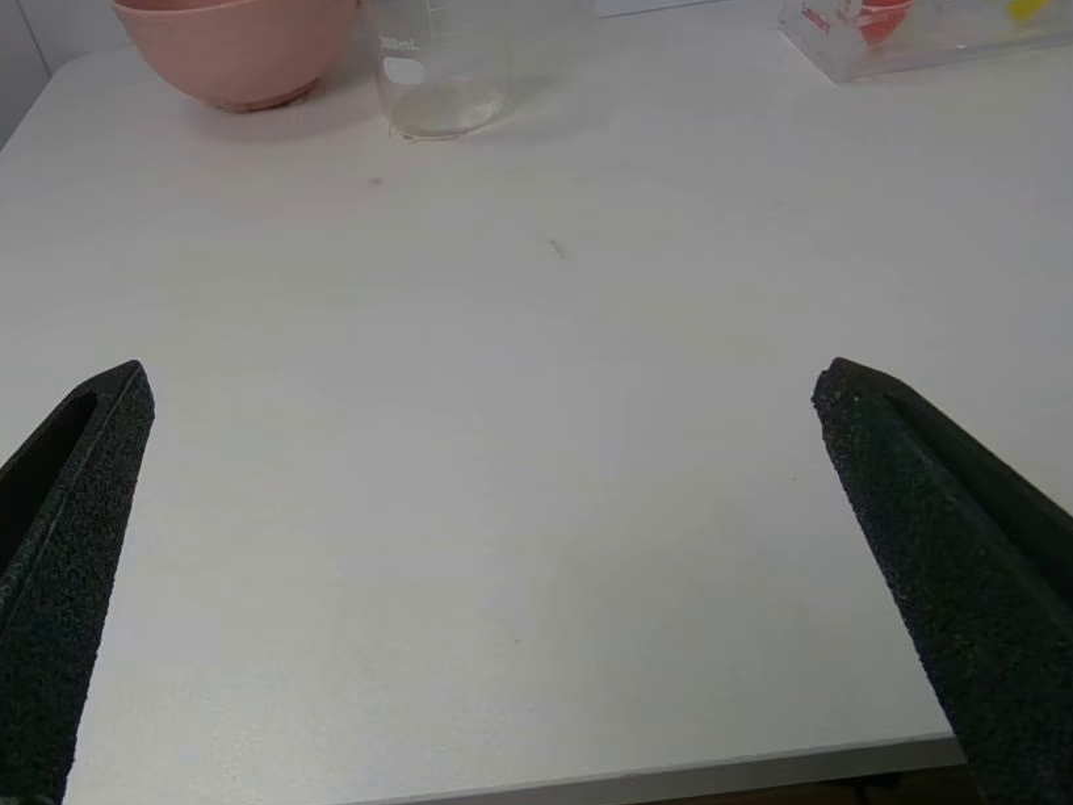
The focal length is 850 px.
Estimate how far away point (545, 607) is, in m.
0.244
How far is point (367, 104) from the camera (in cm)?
48.8
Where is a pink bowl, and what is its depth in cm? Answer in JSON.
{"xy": [235, 13], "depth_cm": 44.4}
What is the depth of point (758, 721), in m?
0.211
